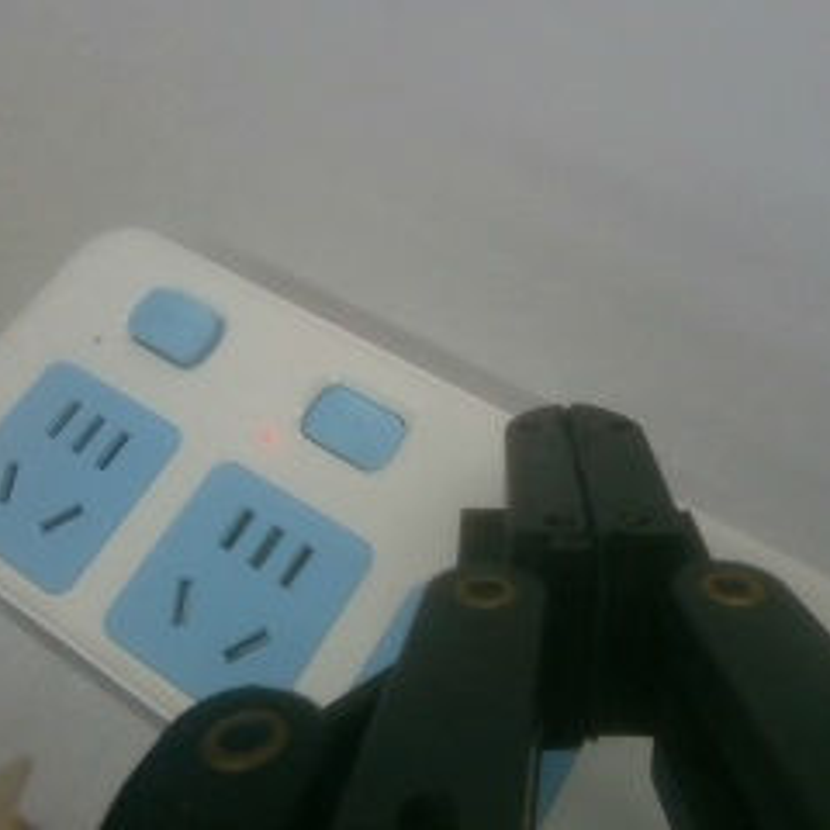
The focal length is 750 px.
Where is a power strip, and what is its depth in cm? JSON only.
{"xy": [188, 468], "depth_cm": 13.2}
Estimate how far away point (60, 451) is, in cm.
13.5
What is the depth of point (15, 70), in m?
0.214
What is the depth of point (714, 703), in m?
0.061
